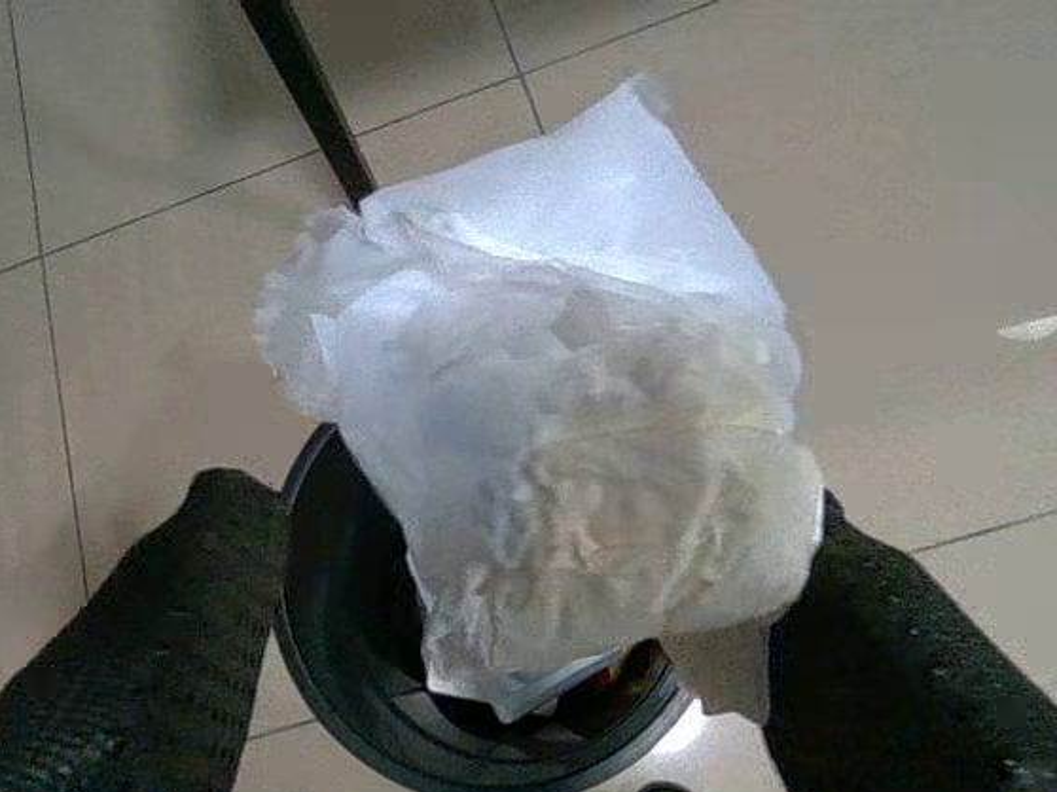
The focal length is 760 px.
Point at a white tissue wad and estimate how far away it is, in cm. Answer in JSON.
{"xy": [540, 340], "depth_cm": 7.7}
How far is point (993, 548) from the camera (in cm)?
57.3
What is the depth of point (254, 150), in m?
0.797
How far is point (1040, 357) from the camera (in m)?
0.595
